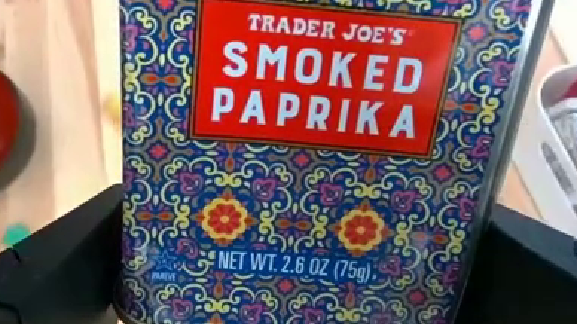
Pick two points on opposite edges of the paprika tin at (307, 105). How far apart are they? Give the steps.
Physical size: about 5.8 cm
Endpoints: (123, 103), (519, 108)
Size in pixels = sqrt((519 - 123)^2 + (108 - 103)^2) = 396 px
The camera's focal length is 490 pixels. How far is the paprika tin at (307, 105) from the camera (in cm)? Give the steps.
Distance from the camera = focal length * physical size / size in pixels = 490 * 5.8 / 396 = 7.2 cm
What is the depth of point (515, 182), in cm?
37.5
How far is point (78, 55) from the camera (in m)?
0.458
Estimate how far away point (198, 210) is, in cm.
7.6
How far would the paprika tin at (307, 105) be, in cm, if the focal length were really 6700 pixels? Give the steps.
Distance from the camera = focal length * physical size / size in pixels = 6700 * 5.8 / 396 = 98.1 cm
